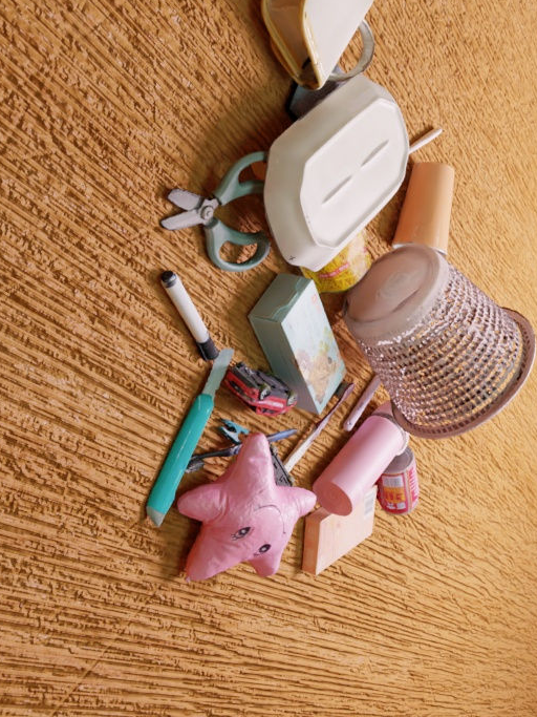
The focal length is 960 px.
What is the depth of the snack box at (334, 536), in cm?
137.8
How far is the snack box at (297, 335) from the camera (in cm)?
116.1
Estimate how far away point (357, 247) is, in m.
1.085
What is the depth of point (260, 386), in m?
1.087
